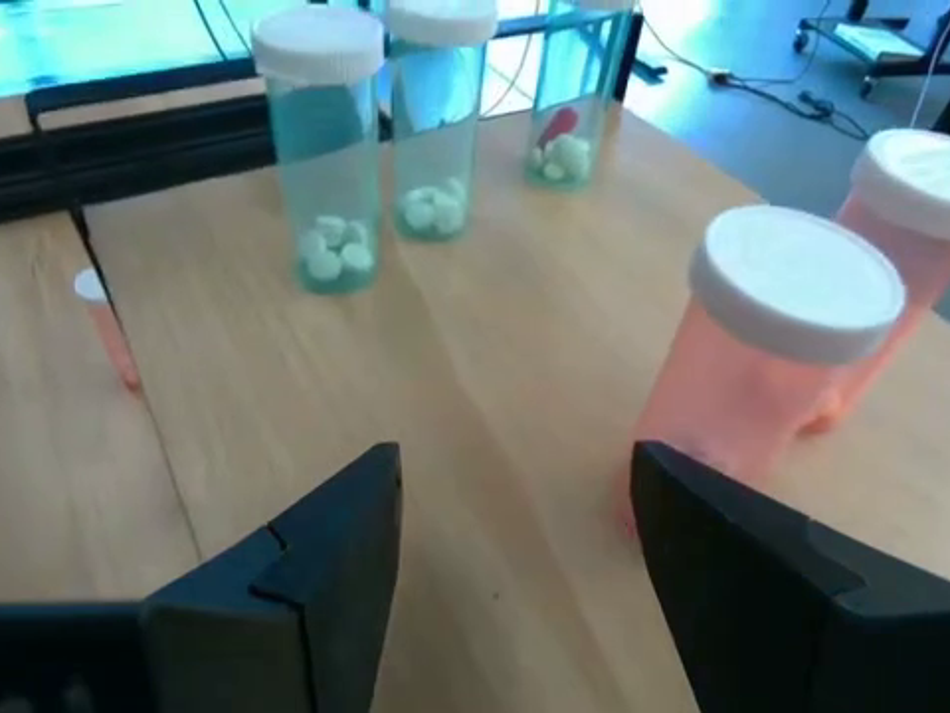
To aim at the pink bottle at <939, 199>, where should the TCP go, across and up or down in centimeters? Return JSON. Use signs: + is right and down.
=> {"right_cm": 6.5, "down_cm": -4.4}
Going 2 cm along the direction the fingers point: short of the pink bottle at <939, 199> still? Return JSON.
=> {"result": false}
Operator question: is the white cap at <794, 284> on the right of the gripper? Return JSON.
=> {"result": true}
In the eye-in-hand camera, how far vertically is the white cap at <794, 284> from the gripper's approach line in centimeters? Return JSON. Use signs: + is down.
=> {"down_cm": -3.6}
